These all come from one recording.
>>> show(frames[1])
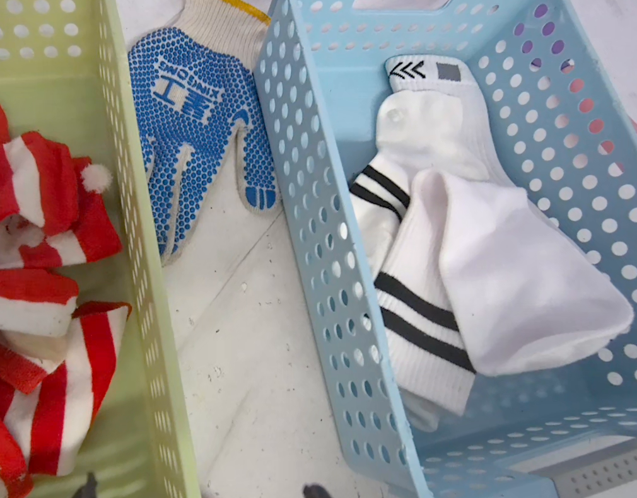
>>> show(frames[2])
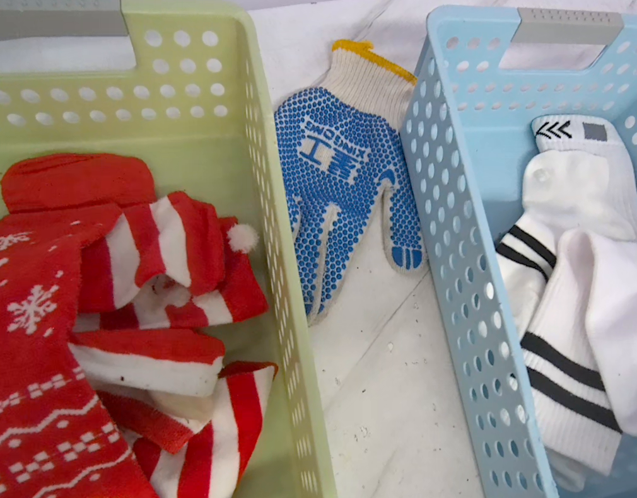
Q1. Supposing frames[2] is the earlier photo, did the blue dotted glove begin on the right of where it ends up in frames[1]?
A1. yes

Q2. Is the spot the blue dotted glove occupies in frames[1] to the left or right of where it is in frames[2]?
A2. left

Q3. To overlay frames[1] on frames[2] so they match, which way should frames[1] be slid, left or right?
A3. right

